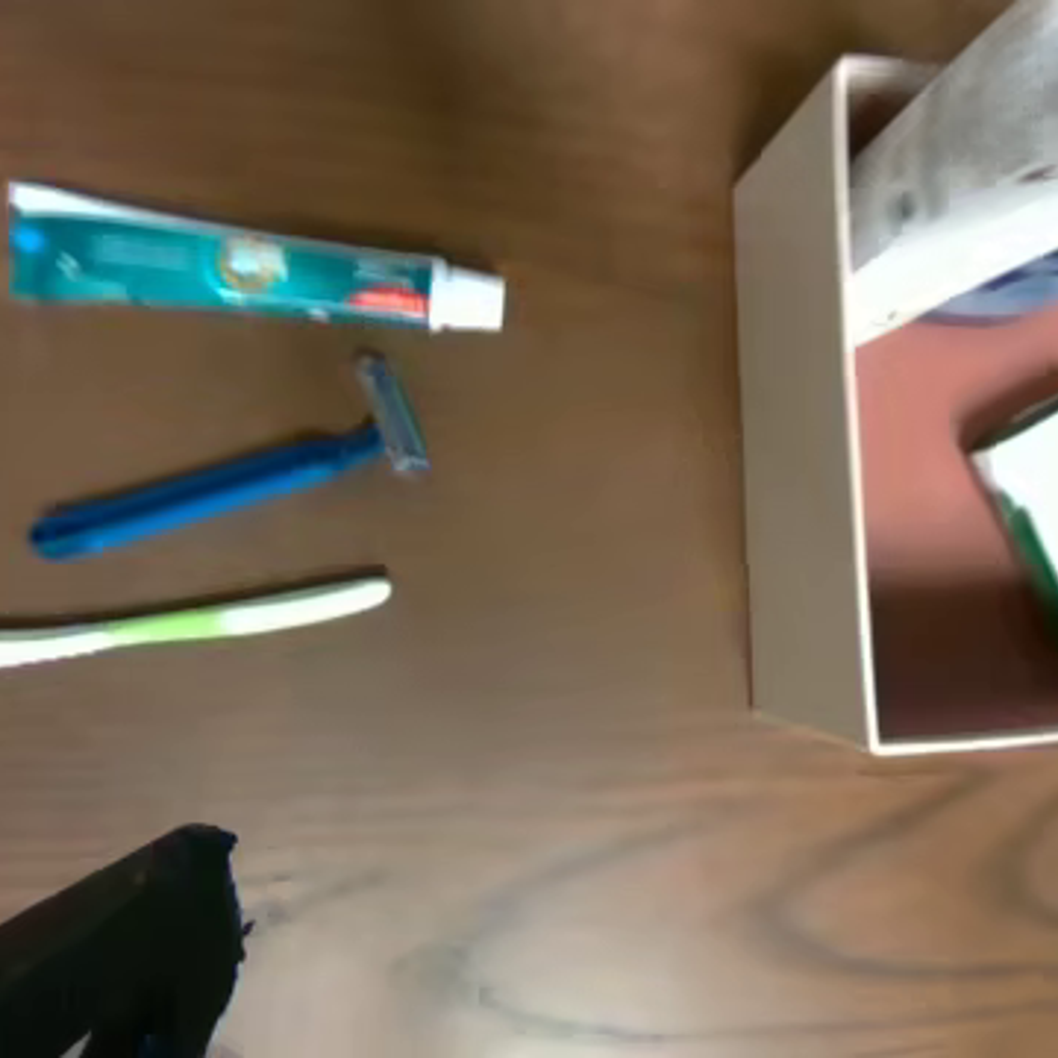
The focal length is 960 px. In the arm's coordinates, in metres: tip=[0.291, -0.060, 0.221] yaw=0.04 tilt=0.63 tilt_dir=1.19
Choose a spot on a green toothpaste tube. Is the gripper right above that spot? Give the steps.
Green toothpaste tube: at (101, 251)
Spot straight below the gripper: (470, 703)
Gap right in the image: about -0.116 m
Gap up in the image: about 0.134 m
Image right, in the arm's axes = (cos(yaw), sin(yaw)) = (cos(0.04), sin(0.04)) = (0.999, 0.040)
Image up, in the arm's axes = (-sin(yaw), cos(yaw)) = (-0.040, 0.999)
Move = gap right * image right + gap up * image up = -0.116 * (0.999, 0.040) + 0.134 * (-0.040, 0.999) = (-0.121, 0.129) m
Target = tip + move = (0.291, -0.060) + (-0.121, 0.129) = (0.170, 0.069) m
Length of the move = sqrt((-0.121)^2 + 0.129^2) = 0.177 m
Lined up (within 0.02 m)? 0.177 >= 0.02, so no
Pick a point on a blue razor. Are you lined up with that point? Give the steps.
Blue razor: at (121, 518)
Spot straight below the gripper: (470, 703)
Gap right in the image: about -0.106 m
Gap up in the image: about 0.055 m
Image right, in the arm's axes = (cos(yaw), sin(yaw)) = (cos(0.04), sin(0.04)) = (0.999, 0.040)
Image up, in the arm's axes = (-sin(yaw), cos(yaw)) = (-0.040, 0.999)
Move = gap right * image right + gap up * image up = -0.106 * (0.999, 0.040) + 0.055 * (-0.040, 0.999) = (-0.108, 0.051) m
Target = tip + move = (0.291, -0.060) + (-0.108, 0.051) = (0.183, -0.009) m
Length of the move = sqrt((-0.108)^2 + 0.051^2) = 0.119 m
Lined up (within 0.02 m)? 0.119 >= 0.02, so no
